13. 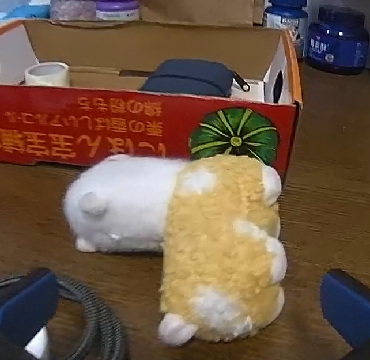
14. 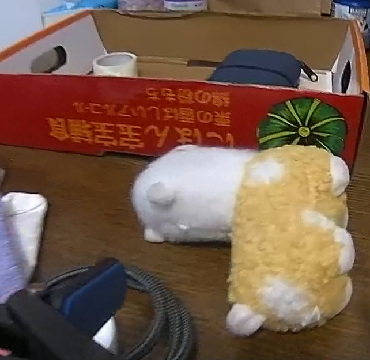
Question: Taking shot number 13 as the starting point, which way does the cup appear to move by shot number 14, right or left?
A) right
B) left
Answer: A

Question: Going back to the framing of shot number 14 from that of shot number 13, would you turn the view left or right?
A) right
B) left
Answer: B

